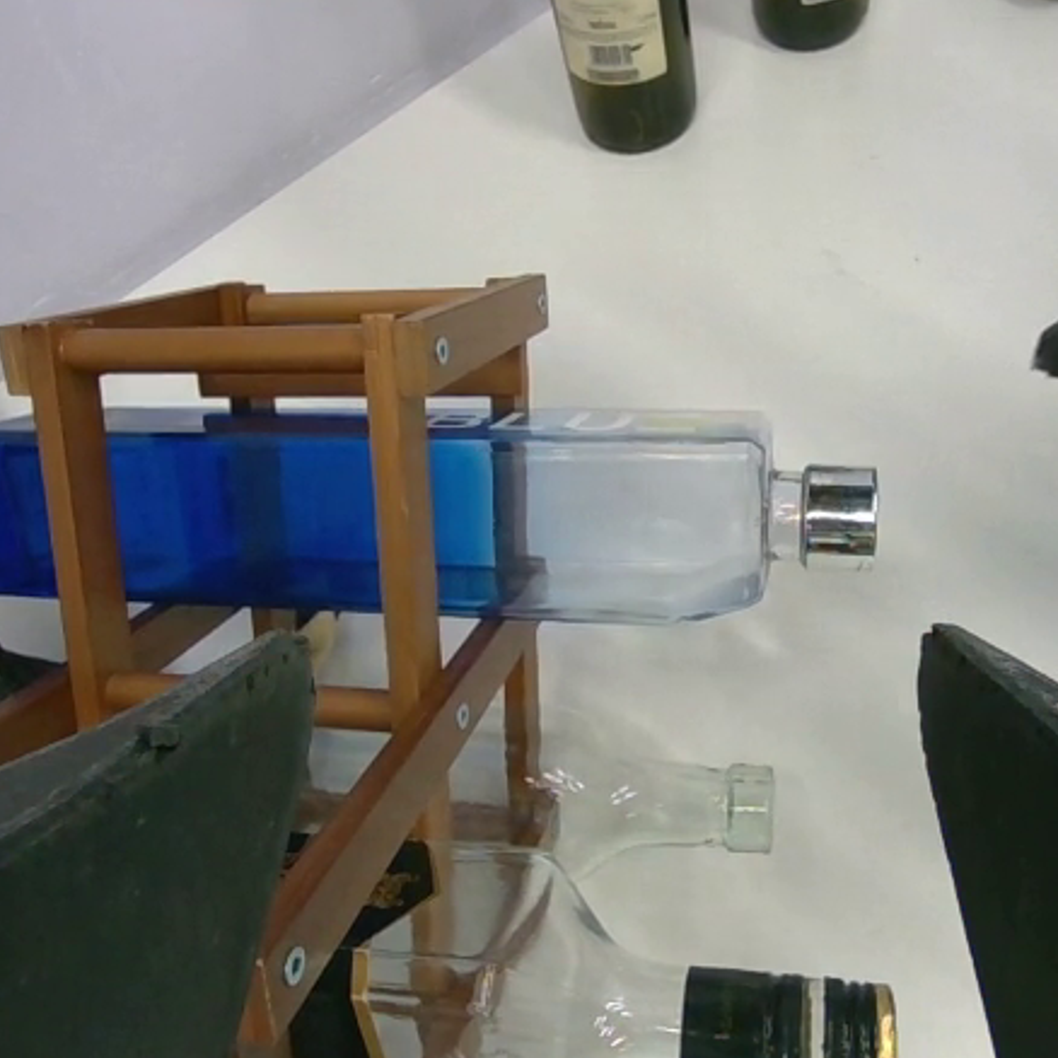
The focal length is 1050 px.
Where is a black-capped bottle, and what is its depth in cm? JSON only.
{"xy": [619, 18], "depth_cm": 54.8}
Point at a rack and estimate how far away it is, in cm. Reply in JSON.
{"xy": [392, 349], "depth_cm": 26.9}
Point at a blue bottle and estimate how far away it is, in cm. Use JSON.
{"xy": [619, 518], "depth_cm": 32.1}
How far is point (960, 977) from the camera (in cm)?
38.8
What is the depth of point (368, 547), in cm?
33.1
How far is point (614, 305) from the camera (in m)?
0.575
